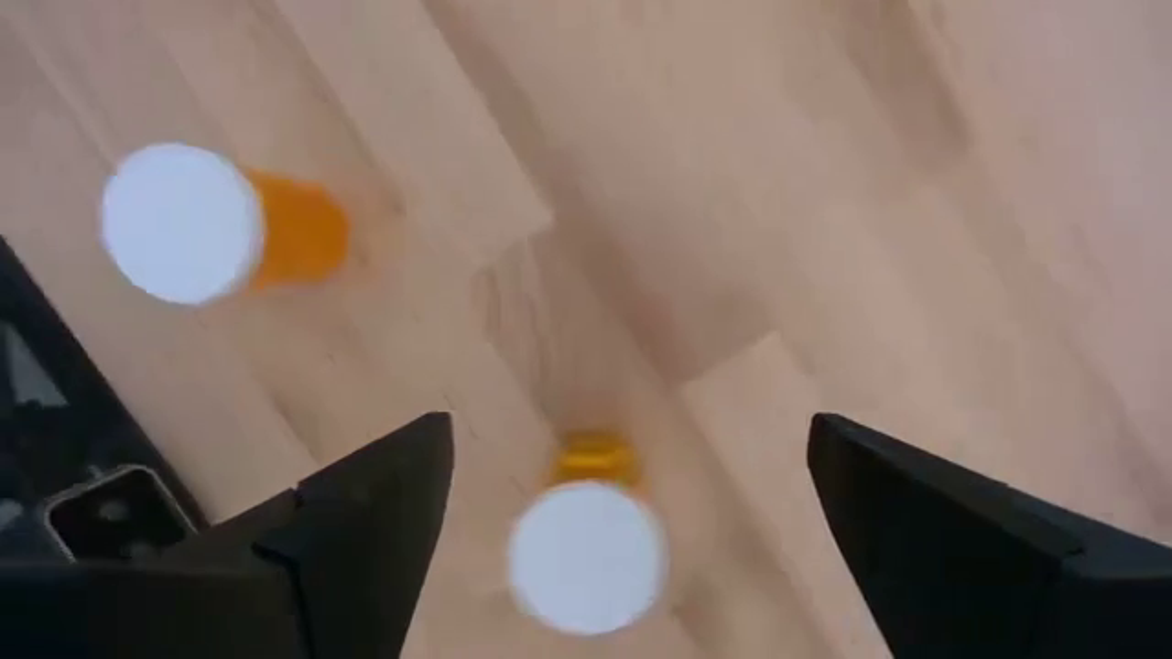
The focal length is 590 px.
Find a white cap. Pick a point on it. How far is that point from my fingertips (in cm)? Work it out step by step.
Where the fingertips would meet: pixel (640, 435), depth ≈ 10.9 cm
White cap: pixel (180, 202), depth ≈ 16.5 cm
Ahead = object depth − fingertip depth = 16.5 − 10.9 = 5.6 cm
Right of the fingertips ≈ -12.4 cm
Down from the fingertips ≈ -5.6 cm
Distance = √(ahead² + right² + down²) = √(5.6² + (-12.4)² + (-5.6)²) = 14.7 cm
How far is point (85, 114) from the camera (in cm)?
23.1
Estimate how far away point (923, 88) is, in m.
0.206
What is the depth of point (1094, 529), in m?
0.063
